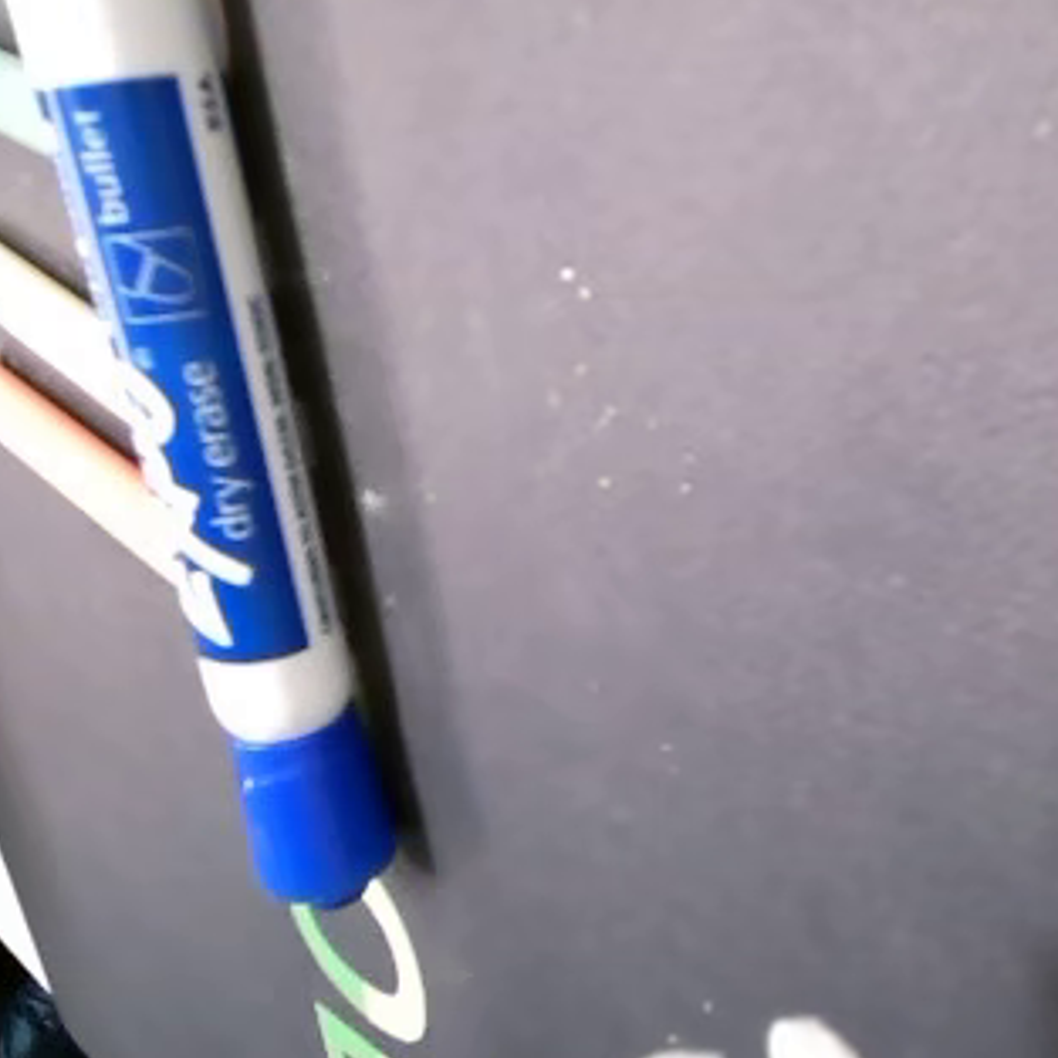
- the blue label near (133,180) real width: 1.2 centimeters
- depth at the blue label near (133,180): 11.5 centimeters
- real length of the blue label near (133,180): 6.2 centimeters
